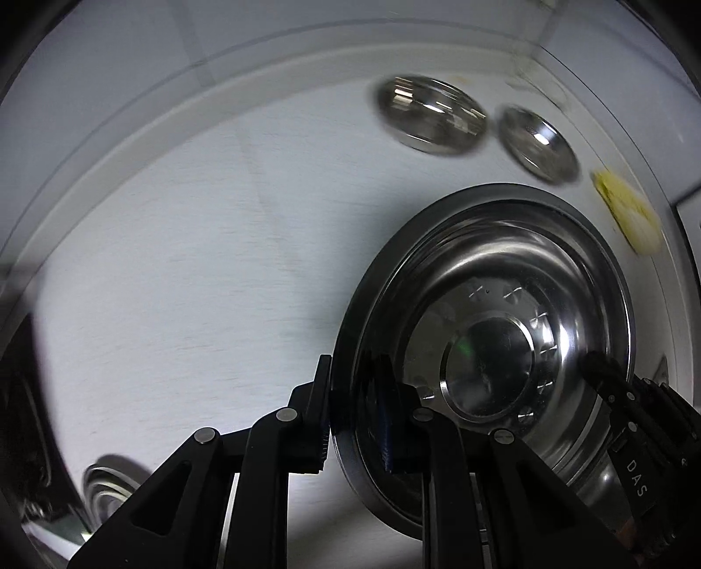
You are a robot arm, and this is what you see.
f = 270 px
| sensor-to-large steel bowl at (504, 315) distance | 14.1 cm |
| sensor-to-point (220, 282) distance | 21.0 cm |
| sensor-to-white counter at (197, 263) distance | 21.2 cm |
